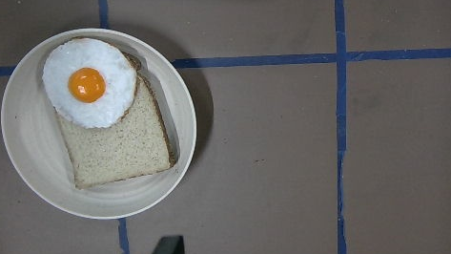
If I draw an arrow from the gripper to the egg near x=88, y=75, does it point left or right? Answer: left
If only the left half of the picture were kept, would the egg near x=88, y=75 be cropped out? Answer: no
